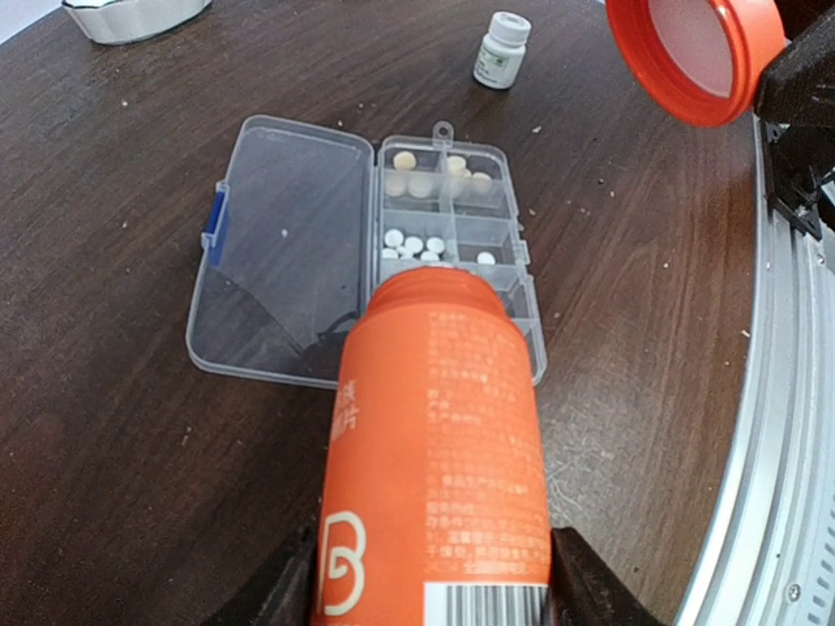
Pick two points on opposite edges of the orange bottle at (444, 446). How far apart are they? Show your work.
Actual size ≈ 4.7 cm
Edges: (329, 446), (540, 446)
Size in pixels = 540 - 329 = 211 px
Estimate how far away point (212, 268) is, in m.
0.18
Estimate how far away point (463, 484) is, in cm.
7.6
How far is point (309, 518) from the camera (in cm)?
14.2
